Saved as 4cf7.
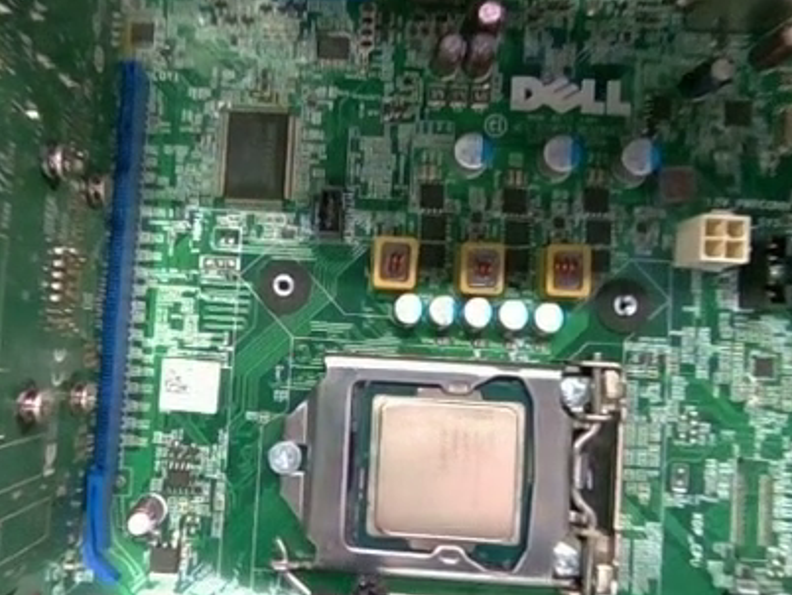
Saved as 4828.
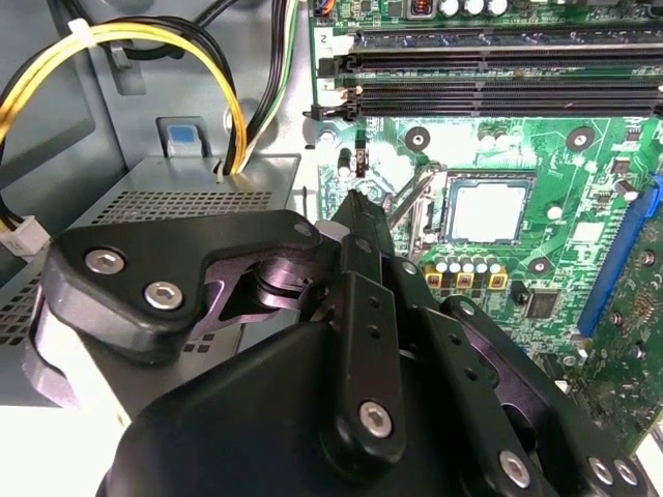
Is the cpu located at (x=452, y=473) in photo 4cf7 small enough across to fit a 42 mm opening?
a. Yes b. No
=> a
